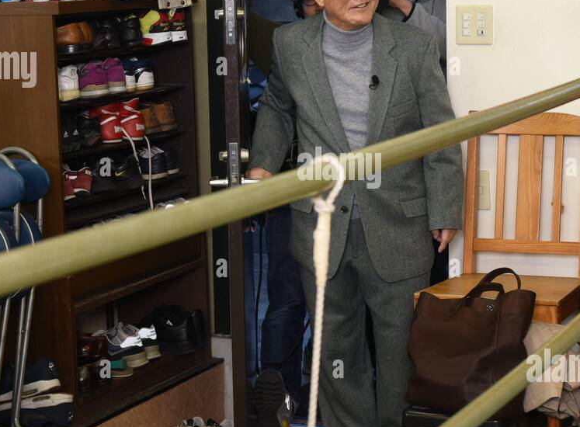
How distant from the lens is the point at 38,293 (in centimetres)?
445

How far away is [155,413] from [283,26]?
1.88 meters

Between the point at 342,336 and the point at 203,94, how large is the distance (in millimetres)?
1690

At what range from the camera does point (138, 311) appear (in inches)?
210

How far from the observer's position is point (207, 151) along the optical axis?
17.4ft

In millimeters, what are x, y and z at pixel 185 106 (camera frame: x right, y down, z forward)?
(-461, -470, 5235)

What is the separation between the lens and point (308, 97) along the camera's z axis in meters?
3.90

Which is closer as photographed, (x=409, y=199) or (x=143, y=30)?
(x=409, y=199)

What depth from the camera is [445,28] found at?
459 centimetres

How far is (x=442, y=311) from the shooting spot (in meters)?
3.32

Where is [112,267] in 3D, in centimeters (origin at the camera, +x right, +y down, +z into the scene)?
(-71, 22, 482)

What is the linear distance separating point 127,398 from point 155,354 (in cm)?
30

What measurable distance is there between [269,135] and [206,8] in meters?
1.32

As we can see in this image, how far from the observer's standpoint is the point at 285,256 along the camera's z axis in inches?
202

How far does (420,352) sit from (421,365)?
0.04 meters

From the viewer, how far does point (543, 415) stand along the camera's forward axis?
12.2ft

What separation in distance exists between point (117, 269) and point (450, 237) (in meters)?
1.57

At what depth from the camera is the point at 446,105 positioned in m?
3.80

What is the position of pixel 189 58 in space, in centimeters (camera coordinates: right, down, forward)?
(-44, -68, 519)

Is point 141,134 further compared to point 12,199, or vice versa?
point 141,134
